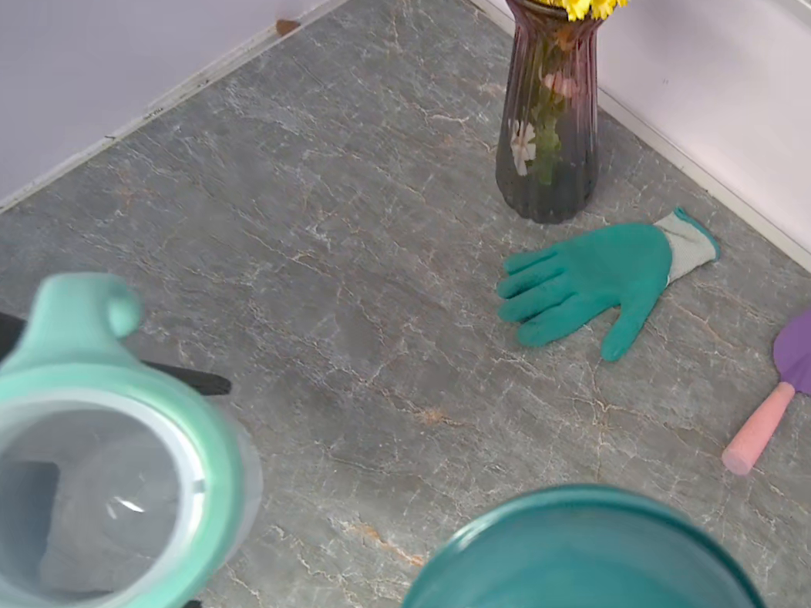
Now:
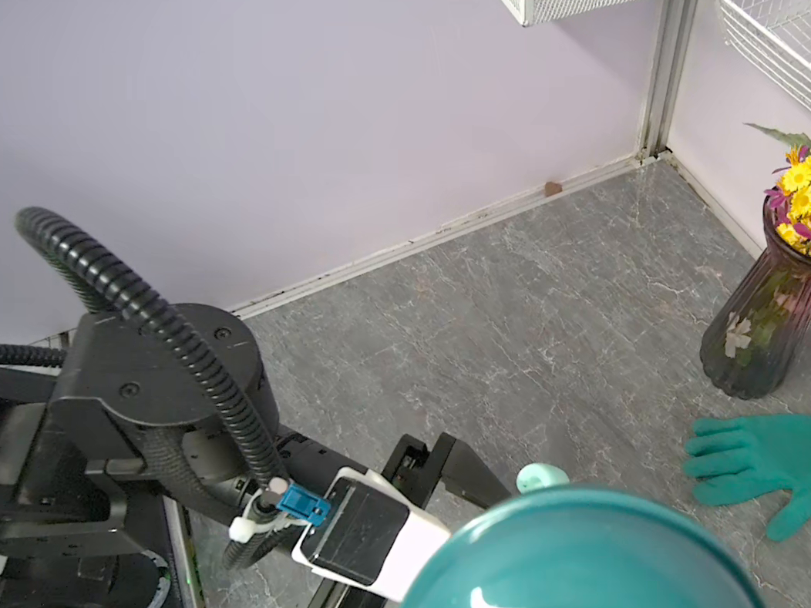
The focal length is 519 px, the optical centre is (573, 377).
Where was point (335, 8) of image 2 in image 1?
out of view
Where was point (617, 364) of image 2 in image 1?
[407, 220]
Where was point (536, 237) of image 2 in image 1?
[271, 92]
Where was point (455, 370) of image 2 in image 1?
[205, 280]
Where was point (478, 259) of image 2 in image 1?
[199, 135]
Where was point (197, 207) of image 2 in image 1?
out of view
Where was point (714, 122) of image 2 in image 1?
out of view
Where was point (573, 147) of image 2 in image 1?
out of view
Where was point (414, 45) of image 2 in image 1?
out of view
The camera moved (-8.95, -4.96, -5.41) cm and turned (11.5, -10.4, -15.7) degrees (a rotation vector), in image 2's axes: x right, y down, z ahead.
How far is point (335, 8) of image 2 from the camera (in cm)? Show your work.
In image 1: out of view, so can't triangulate
Estimated depth ~ 48.6 cm
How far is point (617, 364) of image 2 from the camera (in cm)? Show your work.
In image 1: (407, 220)
Lens distortion: small, but non-square pixels can throw off triangulation
Estimated depth ~ 60.7 cm
